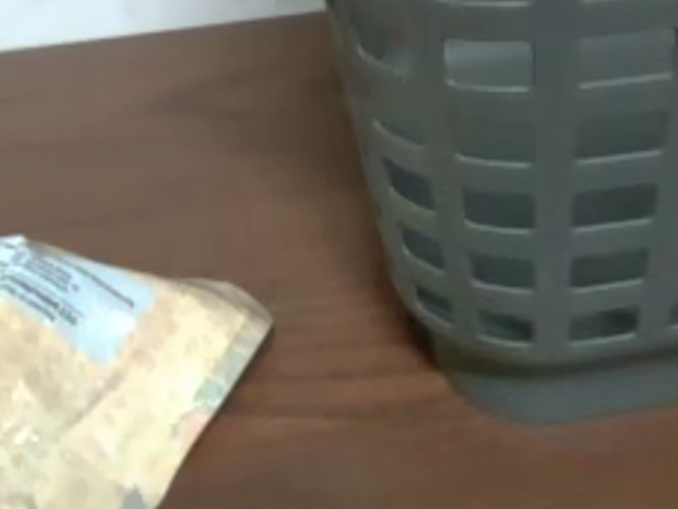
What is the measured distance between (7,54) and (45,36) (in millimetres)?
25

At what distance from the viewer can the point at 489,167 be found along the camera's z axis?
24.1cm

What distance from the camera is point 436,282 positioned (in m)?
0.288

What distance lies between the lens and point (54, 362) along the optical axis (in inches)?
12.67

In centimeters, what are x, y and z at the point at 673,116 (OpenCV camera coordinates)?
(8.0, -3.3, 22.3)

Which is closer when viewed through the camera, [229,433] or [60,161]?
[229,433]

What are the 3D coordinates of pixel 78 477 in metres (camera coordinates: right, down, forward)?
(-0.080, 0.069, 0.312)

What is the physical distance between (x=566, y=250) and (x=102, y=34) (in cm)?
43.4

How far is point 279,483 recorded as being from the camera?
0.316m

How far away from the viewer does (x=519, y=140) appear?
0.764ft

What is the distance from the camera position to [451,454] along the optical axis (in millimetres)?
318

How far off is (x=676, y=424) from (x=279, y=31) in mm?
373

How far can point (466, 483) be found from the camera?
0.307m

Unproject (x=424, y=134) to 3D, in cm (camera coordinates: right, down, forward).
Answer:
(2.3, -3.1, 24.8)

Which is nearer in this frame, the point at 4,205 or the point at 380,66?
the point at 380,66

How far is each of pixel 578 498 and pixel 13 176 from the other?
324mm

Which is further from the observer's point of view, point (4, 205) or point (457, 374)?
point (4, 205)

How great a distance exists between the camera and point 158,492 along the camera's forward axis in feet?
1.042

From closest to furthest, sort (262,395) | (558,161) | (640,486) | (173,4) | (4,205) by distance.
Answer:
1. (558,161)
2. (640,486)
3. (262,395)
4. (4,205)
5. (173,4)

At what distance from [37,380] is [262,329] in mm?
82

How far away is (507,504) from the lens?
0.981ft

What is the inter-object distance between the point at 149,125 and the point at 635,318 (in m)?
0.311

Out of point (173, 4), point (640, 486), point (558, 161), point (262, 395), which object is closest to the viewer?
point (558, 161)
